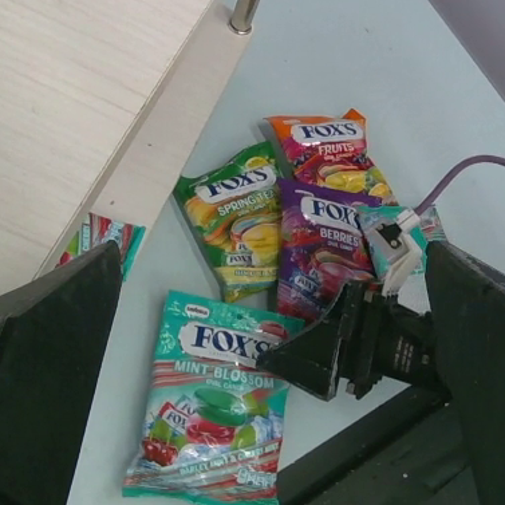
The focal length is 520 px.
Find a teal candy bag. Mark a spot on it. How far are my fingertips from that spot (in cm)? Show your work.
Where the fingertips would meet: at (271, 251), depth ~ 14.9 cm
Teal candy bag: at (214, 413), depth ~ 45.5 cm
Ahead = object depth - fingertip depth = 45.5 - 14.9 = 30.6 cm
Right of the fingertips ~ -5.3 cm
Down from the fingertips ~ 17.8 cm
Total distance = sqrt(ahead**2 + right**2 + down**2) = sqrt(30.6**2 + (-5.3)**2 + 17.8**2) = 35.8 cm
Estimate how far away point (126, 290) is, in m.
0.507
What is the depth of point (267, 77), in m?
0.703
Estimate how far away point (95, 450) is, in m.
0.437
